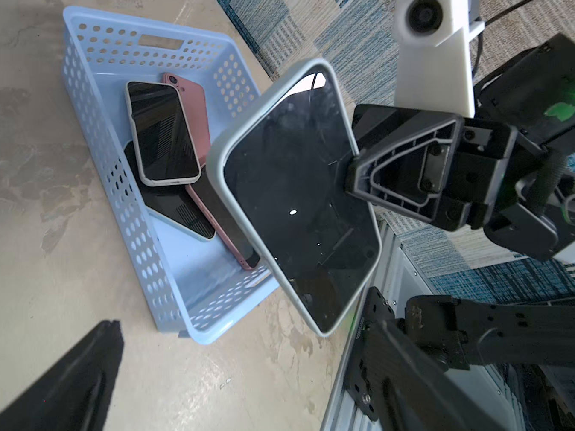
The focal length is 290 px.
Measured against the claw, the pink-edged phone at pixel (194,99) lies left.
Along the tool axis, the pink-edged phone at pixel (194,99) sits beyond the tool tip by 39cm.
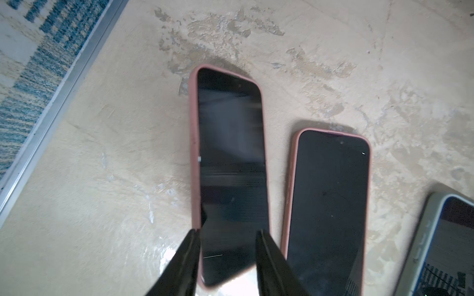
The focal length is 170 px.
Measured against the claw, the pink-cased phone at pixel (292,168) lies right.
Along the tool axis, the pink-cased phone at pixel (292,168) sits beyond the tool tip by 6cm.
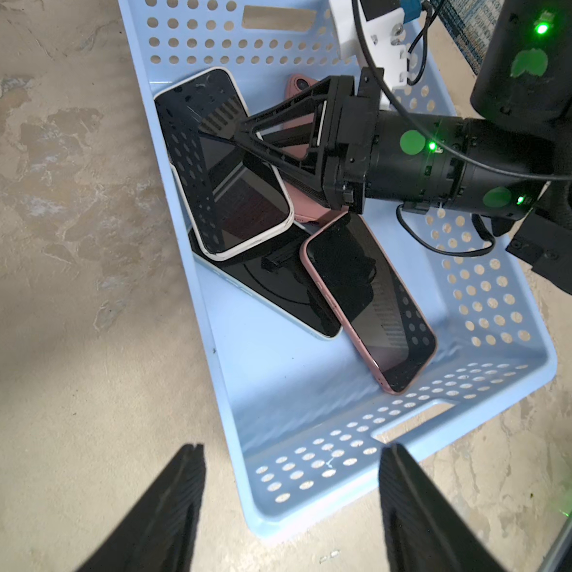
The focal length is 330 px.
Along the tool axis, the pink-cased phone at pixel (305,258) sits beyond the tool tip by 18cm.
